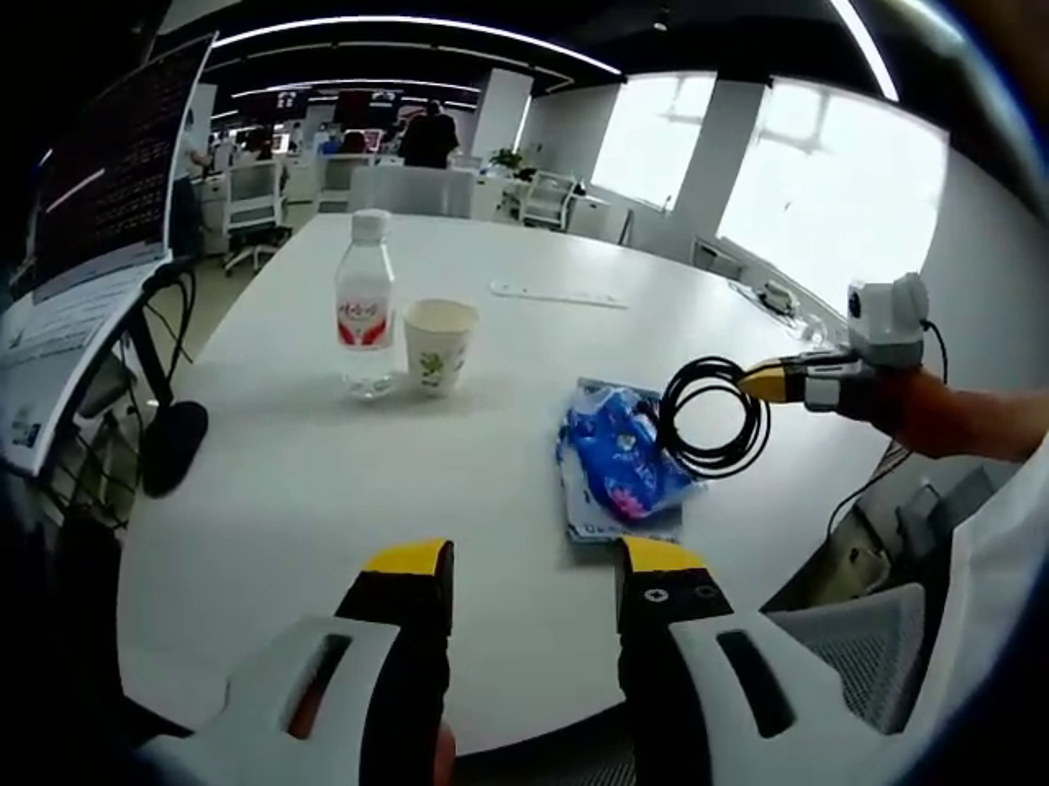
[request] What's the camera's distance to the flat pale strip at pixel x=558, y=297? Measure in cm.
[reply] roughly 62.8 cm
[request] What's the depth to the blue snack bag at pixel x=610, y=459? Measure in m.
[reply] roughly 0.298 m
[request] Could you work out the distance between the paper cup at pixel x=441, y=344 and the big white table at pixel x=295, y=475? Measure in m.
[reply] roughly 0.170 m
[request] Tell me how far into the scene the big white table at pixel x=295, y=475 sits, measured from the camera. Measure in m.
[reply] roughly 0.221 m
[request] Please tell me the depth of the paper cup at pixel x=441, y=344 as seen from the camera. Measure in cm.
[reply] roughly 29.6 cm
